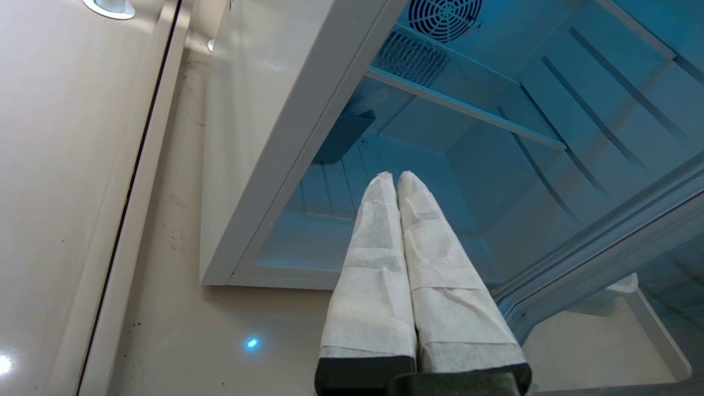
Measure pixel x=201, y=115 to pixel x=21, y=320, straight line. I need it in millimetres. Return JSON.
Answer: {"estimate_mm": 291}
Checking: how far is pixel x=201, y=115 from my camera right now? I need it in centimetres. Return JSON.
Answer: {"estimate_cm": 49.2}
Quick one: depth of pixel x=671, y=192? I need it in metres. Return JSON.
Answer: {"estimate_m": 0.327}
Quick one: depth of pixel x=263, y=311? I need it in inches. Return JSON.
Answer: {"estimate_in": 14.5}
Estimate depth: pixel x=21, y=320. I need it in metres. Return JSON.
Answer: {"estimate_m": 0.276}
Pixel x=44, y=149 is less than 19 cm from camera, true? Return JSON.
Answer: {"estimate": false}
